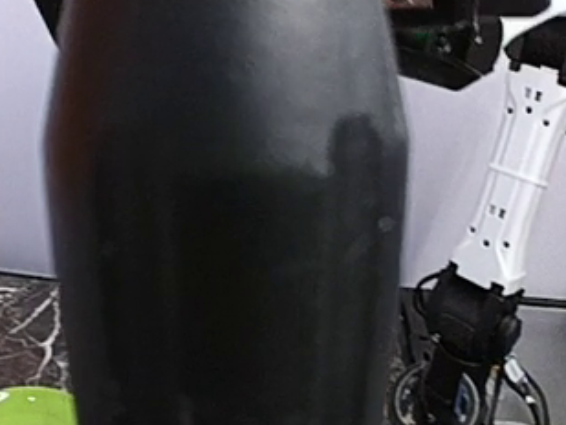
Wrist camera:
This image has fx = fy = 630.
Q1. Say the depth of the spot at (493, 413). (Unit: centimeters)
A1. 56.8

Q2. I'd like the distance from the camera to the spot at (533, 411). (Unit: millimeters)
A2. 582

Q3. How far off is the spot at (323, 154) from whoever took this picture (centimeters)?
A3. 4.3

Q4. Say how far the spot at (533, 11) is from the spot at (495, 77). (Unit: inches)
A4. 24.2

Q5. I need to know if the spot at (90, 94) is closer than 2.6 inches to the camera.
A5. yes

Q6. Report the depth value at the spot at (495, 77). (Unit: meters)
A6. 0.710

